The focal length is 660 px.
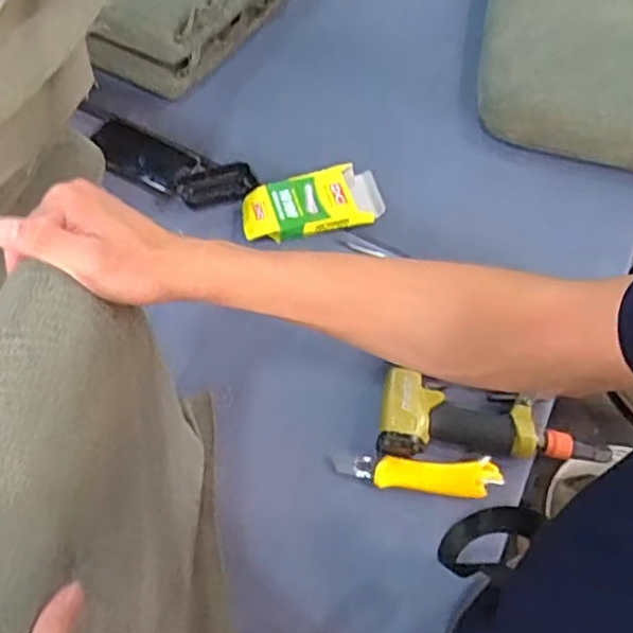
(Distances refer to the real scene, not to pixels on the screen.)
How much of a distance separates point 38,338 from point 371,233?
0.61 meters

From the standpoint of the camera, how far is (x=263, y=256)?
1.408ft

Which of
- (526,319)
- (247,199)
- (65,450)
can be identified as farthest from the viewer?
(247,199)

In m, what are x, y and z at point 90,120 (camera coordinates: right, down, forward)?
(-0.348, -0.302, 0.990)

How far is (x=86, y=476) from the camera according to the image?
376 mm

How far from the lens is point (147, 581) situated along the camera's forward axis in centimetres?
51.0

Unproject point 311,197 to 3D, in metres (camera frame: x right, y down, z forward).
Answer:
(-0.008, -0.162, 0.889)

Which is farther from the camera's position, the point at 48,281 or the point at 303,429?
the point at 303,429

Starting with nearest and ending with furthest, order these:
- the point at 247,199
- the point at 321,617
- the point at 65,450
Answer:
the point at 65,450 → the point at 321,617 → the point at 247,199

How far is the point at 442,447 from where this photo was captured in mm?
753

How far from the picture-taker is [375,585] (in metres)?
0.70

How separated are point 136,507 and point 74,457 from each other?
129mm

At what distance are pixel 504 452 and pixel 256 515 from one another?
0.930 feet

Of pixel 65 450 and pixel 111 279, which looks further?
pixel 111 279

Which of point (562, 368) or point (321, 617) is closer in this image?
point (562, 368)

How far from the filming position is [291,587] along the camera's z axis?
691 mm

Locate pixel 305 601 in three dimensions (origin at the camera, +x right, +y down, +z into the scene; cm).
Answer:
(-1.1, 28.9, 68.6)

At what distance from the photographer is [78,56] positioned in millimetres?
600

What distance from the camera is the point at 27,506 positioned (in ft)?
1.05

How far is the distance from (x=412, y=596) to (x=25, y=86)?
618 mm

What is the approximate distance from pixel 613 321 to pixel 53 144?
0.53 meters

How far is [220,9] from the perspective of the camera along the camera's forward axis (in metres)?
0.98

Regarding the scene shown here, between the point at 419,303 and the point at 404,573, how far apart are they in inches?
15.75
